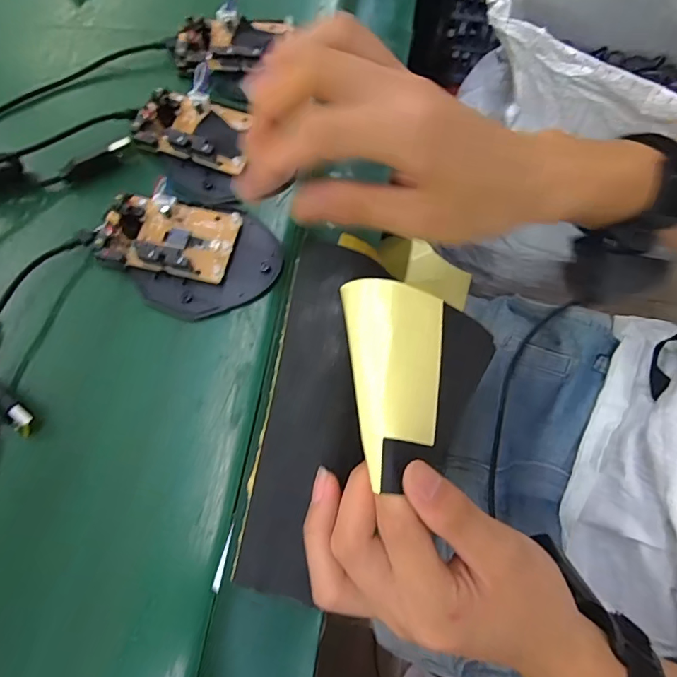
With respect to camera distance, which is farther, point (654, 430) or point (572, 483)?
point (572, 483)

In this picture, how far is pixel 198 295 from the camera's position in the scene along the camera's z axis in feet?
0.88

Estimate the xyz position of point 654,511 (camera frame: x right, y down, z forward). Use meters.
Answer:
(0.222, 0.122, 0.325)

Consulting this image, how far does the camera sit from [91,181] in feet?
0.98

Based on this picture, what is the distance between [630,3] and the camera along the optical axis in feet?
1.69

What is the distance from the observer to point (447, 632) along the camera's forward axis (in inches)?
7.48

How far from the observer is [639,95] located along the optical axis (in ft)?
1.14

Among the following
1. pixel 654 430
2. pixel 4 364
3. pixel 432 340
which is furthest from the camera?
pixel 654 430

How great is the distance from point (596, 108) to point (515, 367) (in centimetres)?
22.9

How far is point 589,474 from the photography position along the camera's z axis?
0.36 meters

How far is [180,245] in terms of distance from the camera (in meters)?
0.27

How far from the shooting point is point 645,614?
32.4 centimetres

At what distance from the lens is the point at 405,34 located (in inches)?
13.48

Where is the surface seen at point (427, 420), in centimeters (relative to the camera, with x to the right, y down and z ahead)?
(4.3, 3.9, 22.4)

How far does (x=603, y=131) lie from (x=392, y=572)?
0.38 m

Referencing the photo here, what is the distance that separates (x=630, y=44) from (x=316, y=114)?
0.61 metres

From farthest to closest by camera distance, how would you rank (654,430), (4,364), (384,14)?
(384,14) > (654,430) > (4,364)

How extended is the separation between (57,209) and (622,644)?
406 millimetres

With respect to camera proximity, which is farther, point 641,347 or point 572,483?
point 641,347

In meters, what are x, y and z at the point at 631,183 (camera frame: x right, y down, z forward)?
(0.153, -0.081, 0.242)

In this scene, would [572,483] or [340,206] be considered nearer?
[340,206]

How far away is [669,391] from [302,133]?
0.28 meters
